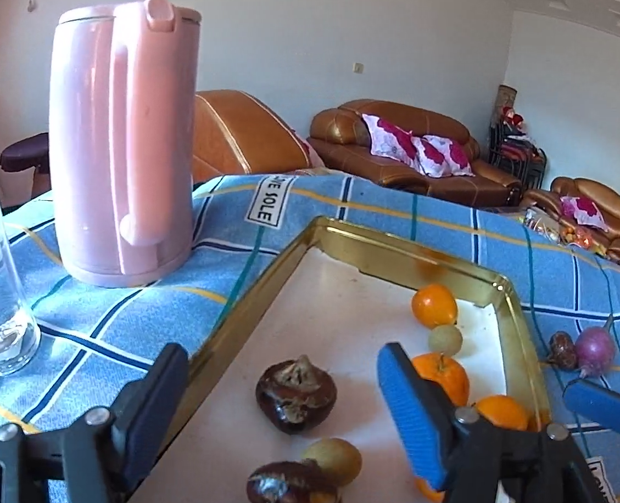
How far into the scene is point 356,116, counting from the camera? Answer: 244.9 centimeters
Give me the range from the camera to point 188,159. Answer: 28.1 centimeters
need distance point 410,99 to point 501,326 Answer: 324.0 centimeters
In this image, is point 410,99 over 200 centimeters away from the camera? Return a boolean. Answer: true
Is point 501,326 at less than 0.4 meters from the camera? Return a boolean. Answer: true
